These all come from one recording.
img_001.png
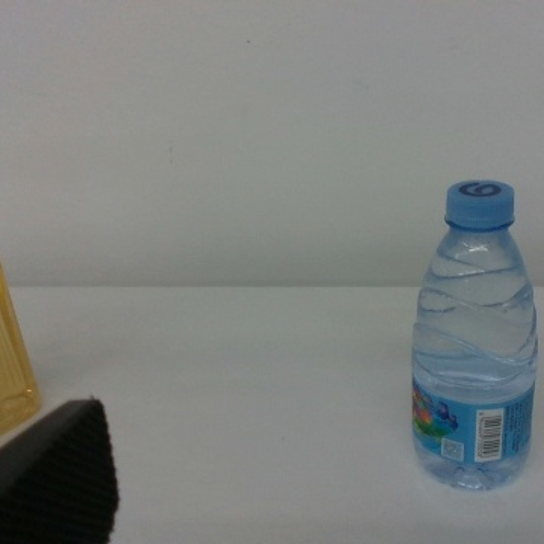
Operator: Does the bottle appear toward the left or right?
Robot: right
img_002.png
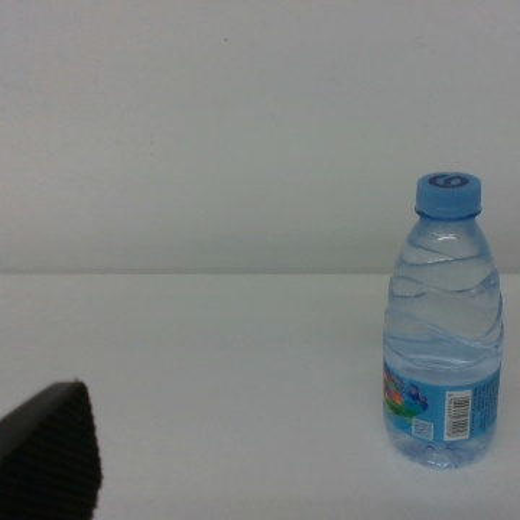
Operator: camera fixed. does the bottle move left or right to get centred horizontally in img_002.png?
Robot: left
